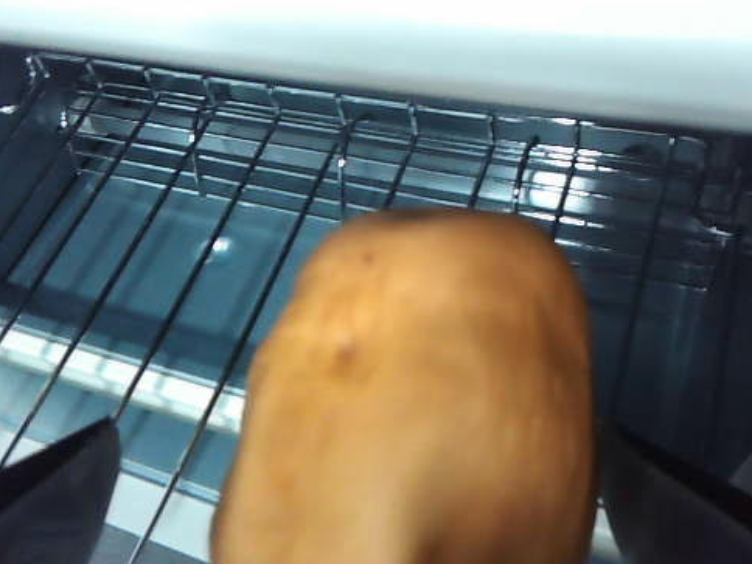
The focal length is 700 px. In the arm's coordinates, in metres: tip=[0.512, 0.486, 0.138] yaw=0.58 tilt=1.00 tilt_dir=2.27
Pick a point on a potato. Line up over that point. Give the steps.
Potato: pixel (418, 428)
Going straight down, the gripper lands at: (367, 436)
Offset right in the picture ~ 0.013 m
Offset up in the picture ~ -0.018 m
Picture right, in the arm's axes = (cos(yaw), sin(yaw)) = (cos(0.58), sin(0.58)) = (0.836, 0.548)
Picture up, in the arm's axes = (-sin(yaw), cos(yaw)) = (-0.548, 0.836)
Move = offset right * picture right + offset up * picture up = 0.013 * (0.836, 0.548) + (-0.018) * (-0.548, 0.836) = (0.021, -0.008) m
New position = tip + move = (0.512, 0.486) + (0.021, -0.008) = (0.533, 0.478) m
Length of the move = sqrt(0.021**2 + (-0.008)**2) = 0.022 m
Lined up before moving (within 0.02 m)? 0.022 >= 0.02, so no
